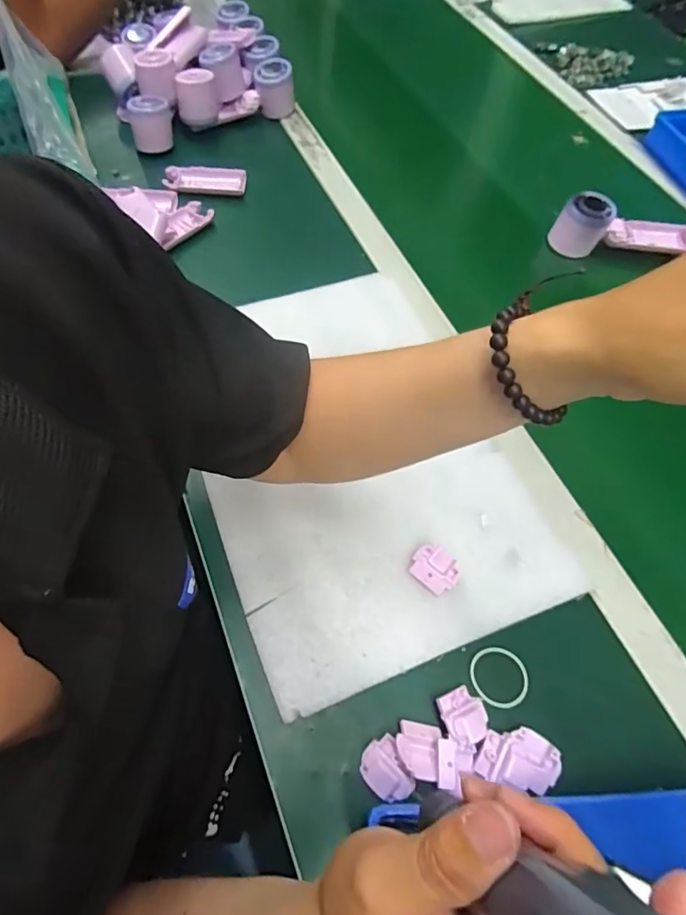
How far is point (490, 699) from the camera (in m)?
0.395
